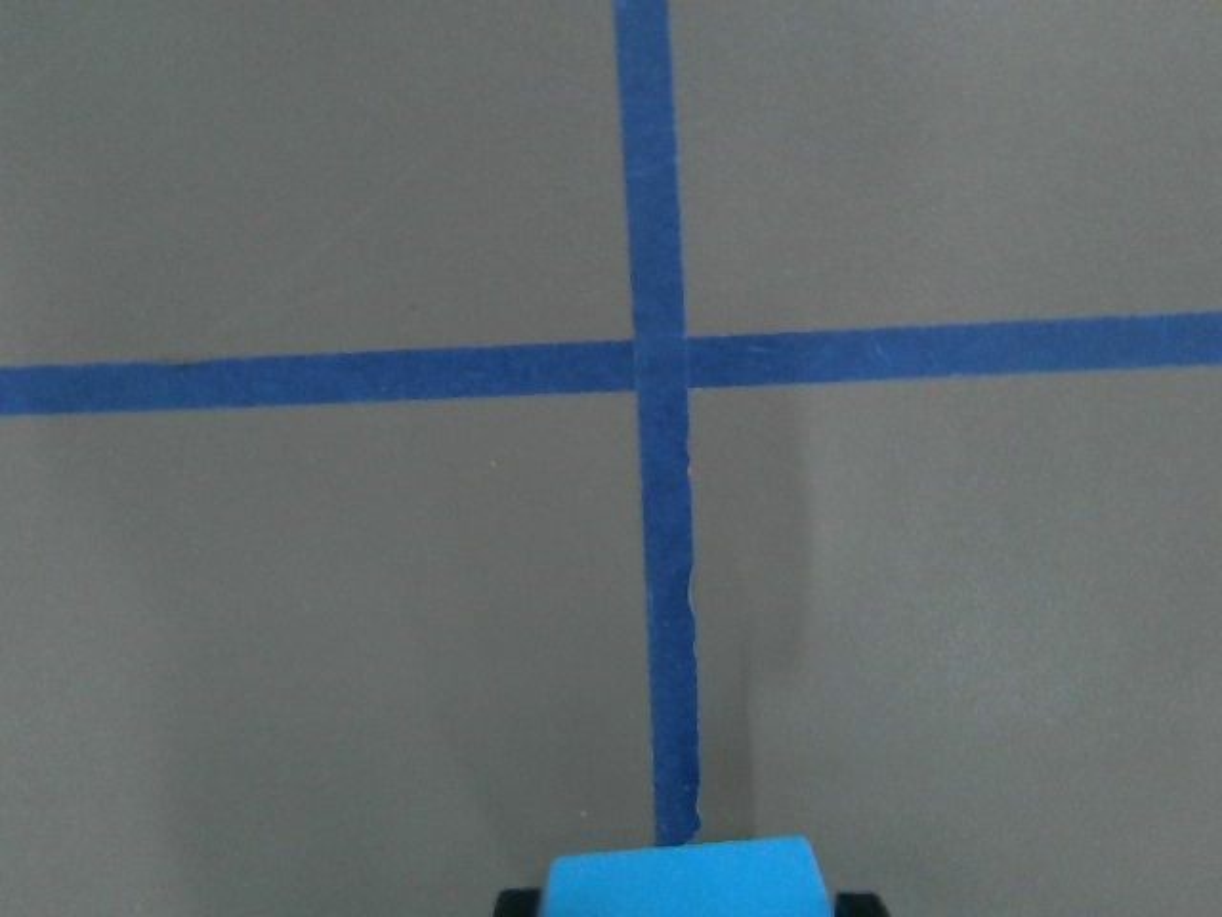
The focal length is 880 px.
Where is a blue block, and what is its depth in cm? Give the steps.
Pixel: (739, 877)
Edges: (550, 876), (820, 876)
Apparent size = 820 − 550 = 270 px
Real size ≈ 4.5 cm
Depth = focal length × real size ÷ apparent size = 880 × 4.5 ÷ 270 = 14.7 cm
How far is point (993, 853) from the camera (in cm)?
18.7
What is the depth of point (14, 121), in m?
0.170
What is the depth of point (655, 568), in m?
0.179
